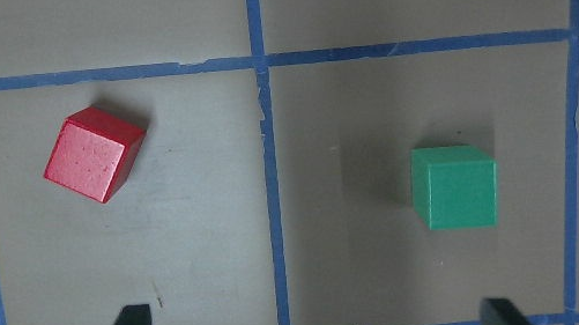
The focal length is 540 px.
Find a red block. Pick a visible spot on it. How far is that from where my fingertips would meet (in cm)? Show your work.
Where the fingertips would meet: pixel (311, 313), depth ≈ 16.0 cm
Red block: pixel (96, 148), depth ≈ 37.6 cm
Forward = object depth - fingertip depth = 37.6 - 16.0 = 21.6 cm
Right of the fingertips ≈ -13.4 cm
Down from the fingertips ≈ -3.8 cm
Straight-line distance = √(forward² + right² + down²) = √(21.6² + (-13.4)² + (-3.8)²) = 25.7 cm
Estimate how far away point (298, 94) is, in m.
0.418
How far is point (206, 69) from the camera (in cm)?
41.5
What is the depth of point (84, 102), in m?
0.421
